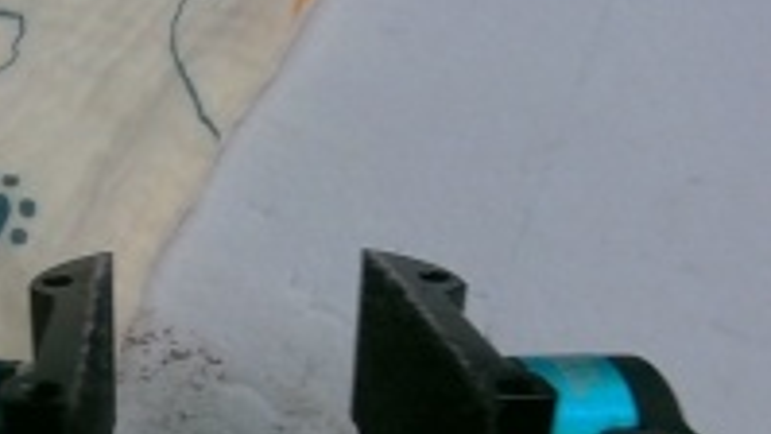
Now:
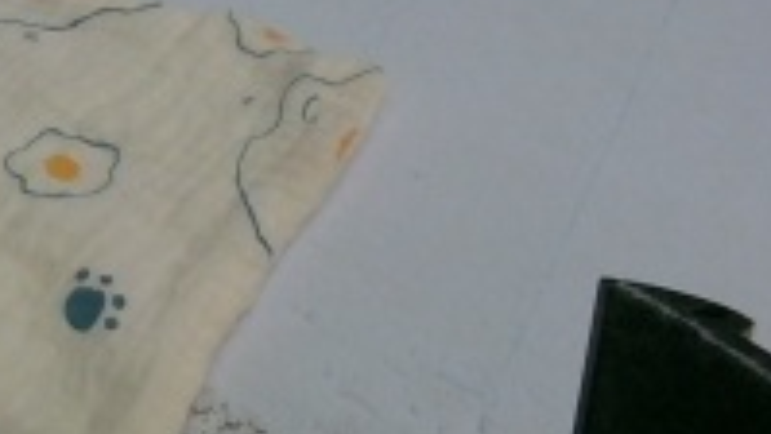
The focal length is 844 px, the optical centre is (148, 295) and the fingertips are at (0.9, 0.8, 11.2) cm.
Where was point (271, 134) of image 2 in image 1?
out of view
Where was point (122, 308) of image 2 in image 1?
[31, 215]
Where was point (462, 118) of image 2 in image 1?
out of view
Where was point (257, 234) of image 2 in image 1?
[199, 113]
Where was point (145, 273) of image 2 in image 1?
[60, 169]
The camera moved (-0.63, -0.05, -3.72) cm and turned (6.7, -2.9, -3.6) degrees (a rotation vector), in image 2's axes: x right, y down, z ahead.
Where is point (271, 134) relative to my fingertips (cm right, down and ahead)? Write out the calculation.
Same point in image 1: out of view, so can't triangulate
Depth by eye ~ 22.7 cm
Right of the camera = (x - centre x) * depth / focal length = (271 - 148) * 22.7 / 844 = 3.3 cm
Down from the camera = (y - centre y) * depth / focal length = (134 - 295) * 22.7 / 844 = -4.3 cm
Offset = (right, down, depth) - fingertips = (3.3, -4.3, 22.7) - (0.9, 0.8, 11.2) = (2.4, -5.1, 11.5) cm
Would the fingertips close on that exact spot? no
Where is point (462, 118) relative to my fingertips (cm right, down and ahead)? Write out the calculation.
Same point in image 1: out of view, so can't triangulate
Depth by eye ~ 23.1 cm
Right of the camera = (x - centre x) * depth / focal length = (462 - 148) * 23.1 / 844 = 8.6 cm
Down from the camera = (y - centre y) * depth / focal length = (118 - 295) * 23.1 / 844 = -4.8 cm
Offset = (right, down, depth) - fingertips = (8.6, -4.8, 23.1) - (0.9, 0.8, 11.2) = (7.7, -5.6, 11.9) cm
Would the fingertips close on that exact spot? no
